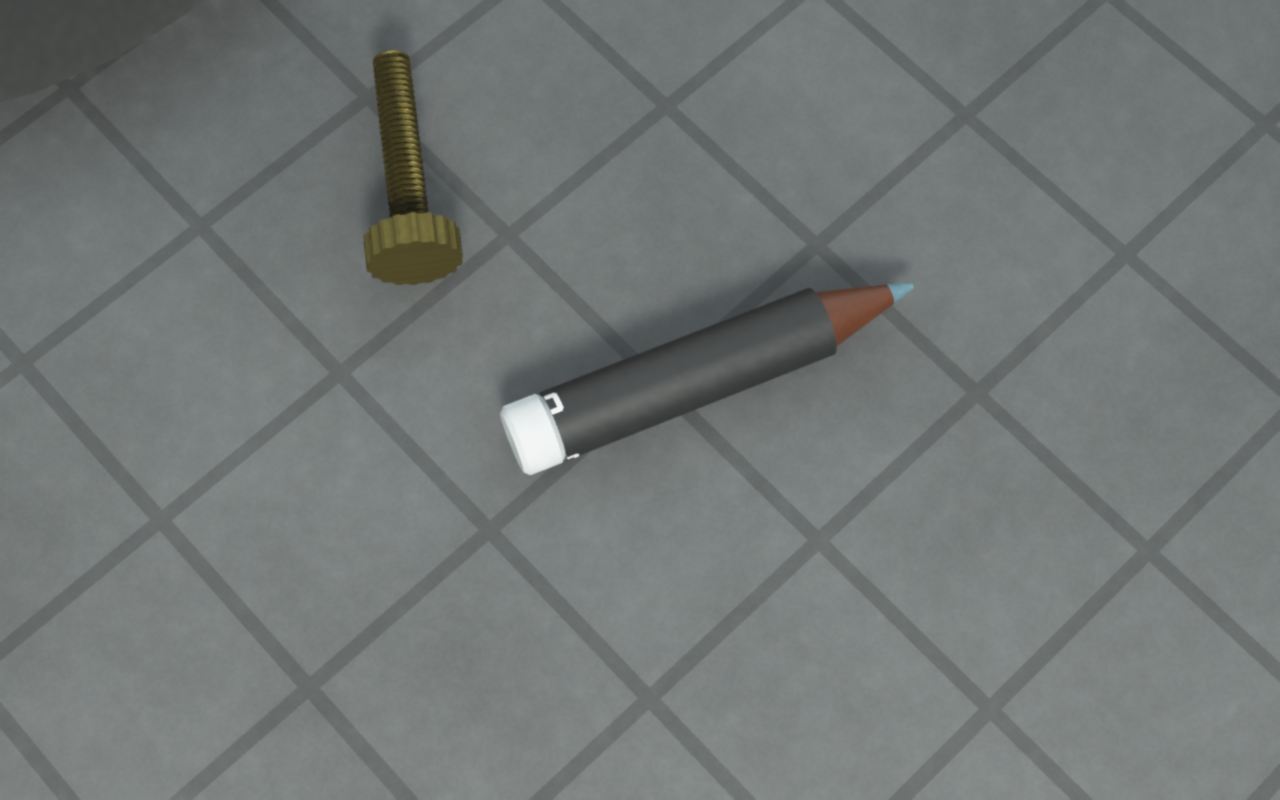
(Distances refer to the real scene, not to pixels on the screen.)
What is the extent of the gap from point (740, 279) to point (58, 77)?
0.143m

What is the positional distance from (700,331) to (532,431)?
39mm

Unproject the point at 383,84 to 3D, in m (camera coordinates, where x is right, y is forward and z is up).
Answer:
(-0.052, 0.371, 0.064)

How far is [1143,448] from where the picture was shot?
14.05 inches

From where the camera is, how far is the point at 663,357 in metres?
0.348

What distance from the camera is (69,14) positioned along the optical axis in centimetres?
37.6

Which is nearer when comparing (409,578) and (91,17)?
(409,578)

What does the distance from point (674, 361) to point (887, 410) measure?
45 millimetres

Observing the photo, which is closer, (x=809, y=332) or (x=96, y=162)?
(x=809, y=332)

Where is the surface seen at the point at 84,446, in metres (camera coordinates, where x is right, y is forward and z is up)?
(-0.108, 0.355, -0.009)

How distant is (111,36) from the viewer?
14.56 inches

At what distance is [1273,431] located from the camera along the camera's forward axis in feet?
1.175

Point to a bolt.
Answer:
(410, 227)

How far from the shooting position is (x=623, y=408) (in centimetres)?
34.5

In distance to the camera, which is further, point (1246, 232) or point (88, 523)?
point (1246, 232)

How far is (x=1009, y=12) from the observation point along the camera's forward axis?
394mm

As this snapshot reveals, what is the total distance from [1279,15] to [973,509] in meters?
0.135

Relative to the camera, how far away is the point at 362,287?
369 millimetres
